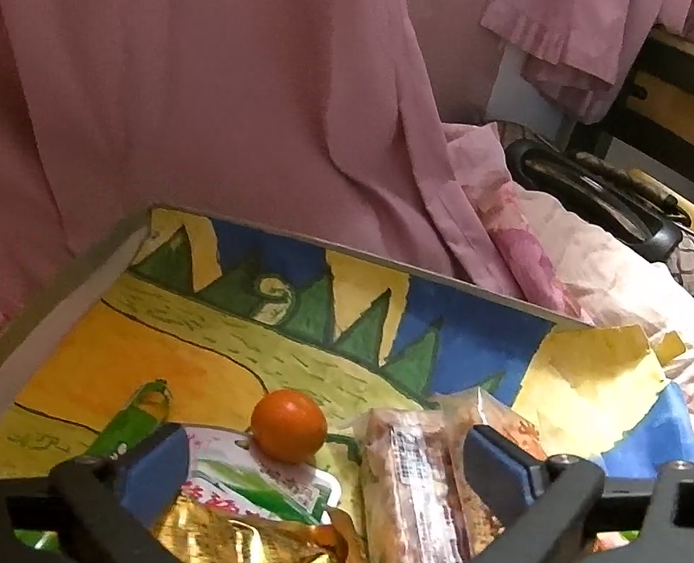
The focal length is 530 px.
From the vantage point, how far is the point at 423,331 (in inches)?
12.96

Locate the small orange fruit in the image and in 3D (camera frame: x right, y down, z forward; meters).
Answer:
[288,425], at (-0.025, 0.062, 0.224)

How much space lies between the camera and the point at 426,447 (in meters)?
0.216

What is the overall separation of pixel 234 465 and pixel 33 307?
0.136 meters

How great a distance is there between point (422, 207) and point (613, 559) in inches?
14.71

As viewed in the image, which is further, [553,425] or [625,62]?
[625,62]

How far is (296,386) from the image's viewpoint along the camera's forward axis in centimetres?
28.0

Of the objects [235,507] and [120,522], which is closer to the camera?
[120,522]

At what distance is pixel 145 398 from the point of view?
0.225m

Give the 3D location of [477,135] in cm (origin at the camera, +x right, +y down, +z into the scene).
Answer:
(11.2, -12.5, 43.3)

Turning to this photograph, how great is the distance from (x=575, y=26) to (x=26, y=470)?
0.663 metres

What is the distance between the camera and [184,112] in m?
0.369

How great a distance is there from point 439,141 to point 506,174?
66mm

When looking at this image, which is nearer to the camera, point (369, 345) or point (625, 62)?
point (369, 345)

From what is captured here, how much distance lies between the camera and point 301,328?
12.40 inches

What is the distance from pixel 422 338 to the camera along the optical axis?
325 mm

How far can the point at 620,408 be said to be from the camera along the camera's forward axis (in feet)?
0.980

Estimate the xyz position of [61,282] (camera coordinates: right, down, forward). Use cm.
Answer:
(-15.6, -0.1, 26.2)
